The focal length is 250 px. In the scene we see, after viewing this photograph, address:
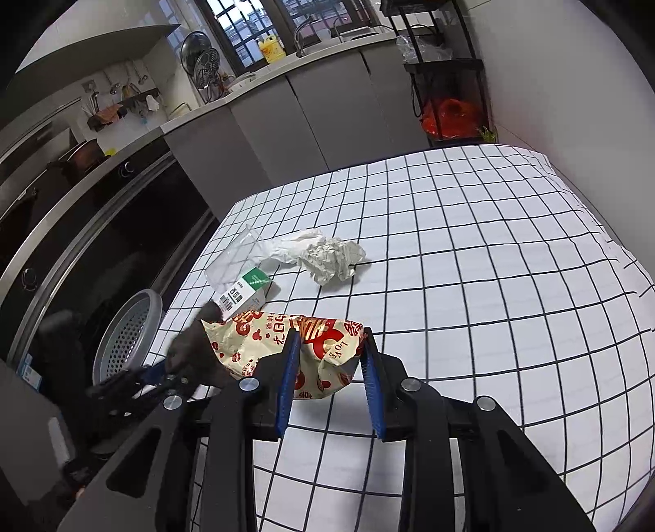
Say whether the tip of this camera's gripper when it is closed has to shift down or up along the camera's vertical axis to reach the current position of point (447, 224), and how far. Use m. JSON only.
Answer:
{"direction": "up", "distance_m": 0.106}

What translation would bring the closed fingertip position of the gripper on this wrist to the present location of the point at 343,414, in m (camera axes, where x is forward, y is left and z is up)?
(0.057, -0.010, -0.075)

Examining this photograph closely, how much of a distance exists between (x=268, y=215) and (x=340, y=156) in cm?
85.0

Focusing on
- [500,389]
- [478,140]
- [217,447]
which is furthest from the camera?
[478,140]

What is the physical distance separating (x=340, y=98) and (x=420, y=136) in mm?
409

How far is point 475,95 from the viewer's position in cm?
55.0

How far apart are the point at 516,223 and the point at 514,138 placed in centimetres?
49.5

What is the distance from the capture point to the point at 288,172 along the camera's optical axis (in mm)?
1290

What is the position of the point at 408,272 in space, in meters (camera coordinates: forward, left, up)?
(0.262, -0.085, 0.008)

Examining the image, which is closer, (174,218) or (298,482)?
(298,482)

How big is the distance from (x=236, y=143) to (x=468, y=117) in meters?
1.047

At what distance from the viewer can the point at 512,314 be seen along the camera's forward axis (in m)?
0.181

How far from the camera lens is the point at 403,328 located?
221 millimetres

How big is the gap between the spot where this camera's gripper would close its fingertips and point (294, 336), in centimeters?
2.6

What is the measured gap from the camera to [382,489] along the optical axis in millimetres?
132

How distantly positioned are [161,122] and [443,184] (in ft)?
5.707

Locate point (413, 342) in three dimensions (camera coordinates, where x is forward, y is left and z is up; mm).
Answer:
(208, -74, -55)

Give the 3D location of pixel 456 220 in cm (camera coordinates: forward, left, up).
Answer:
(28.6, -16.2, 7.5)

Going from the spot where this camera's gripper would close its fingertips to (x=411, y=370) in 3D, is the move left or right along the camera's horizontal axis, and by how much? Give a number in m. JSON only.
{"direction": "right", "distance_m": 0.067}

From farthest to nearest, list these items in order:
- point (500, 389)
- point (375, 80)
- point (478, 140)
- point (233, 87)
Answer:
point (233, 87) → point (375, 80) → point (478, 140) → point (500, 389)

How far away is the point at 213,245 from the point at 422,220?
42.1 centimetres

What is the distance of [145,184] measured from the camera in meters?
0.626

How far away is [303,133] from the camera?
1.099m

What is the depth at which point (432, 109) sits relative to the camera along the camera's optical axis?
0.664m

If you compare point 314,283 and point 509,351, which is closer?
point 509,351

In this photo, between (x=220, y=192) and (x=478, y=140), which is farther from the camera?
(x=220, y=192)

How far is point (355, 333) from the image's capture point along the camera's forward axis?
112mm
